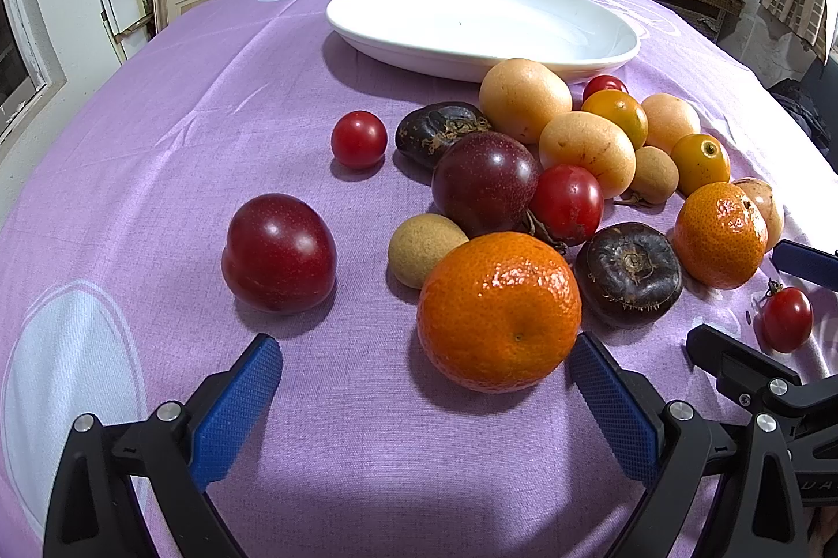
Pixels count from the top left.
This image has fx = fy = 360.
How far away from the viewer does the purple cloth at column 378, row 474 sit? 90 millimeters
how far away is the small tan fruit at column 423, row 240 from the orange at column 500, row 312 40 millimeters
Work out whether the small tan fruit at column 423, row 240 or the orange at column 500, row 312 is the more distant one. the small tan fruit
Width of the orange at column 500, row 312 please. 45 millimeters
